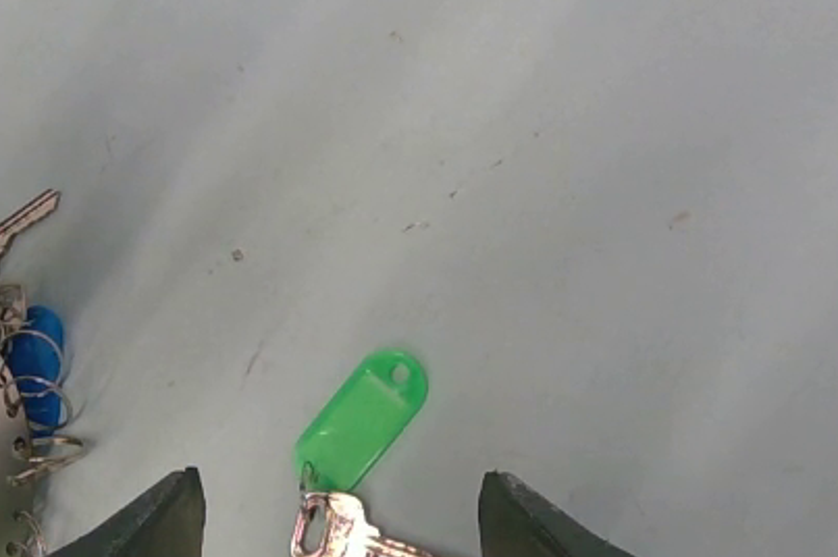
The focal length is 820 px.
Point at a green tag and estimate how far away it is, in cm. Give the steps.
Position in the image: (385, 391)
Edges: (306, 487), (414, 358)
Apparent span = sqrt((414 - 306)^2 + (487 - 358)^2) = 168 px
Physical span ≈ 4.9 cm
Depth = focal length * physical span / apparent span = 820 * 4.9 / 168 = 23.9 cm
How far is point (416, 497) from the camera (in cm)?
23.1
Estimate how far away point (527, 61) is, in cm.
24.5
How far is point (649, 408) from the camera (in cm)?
21.6
